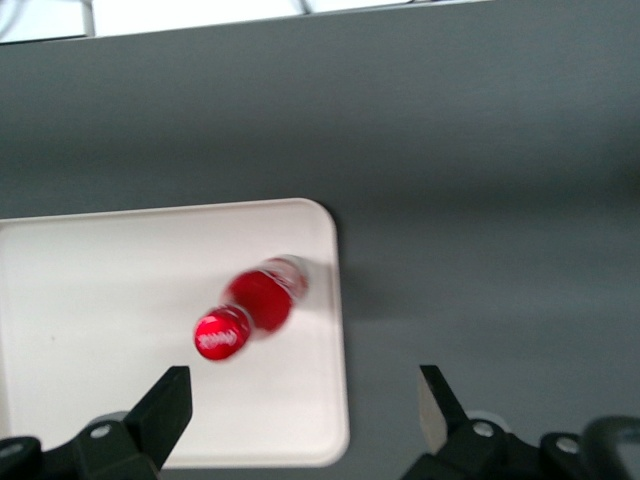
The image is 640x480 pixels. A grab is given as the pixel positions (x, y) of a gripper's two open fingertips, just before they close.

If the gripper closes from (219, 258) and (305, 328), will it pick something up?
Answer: No

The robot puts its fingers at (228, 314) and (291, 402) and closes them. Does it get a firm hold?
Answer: No

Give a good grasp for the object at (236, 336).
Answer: [[207, 291], [262, 354]]

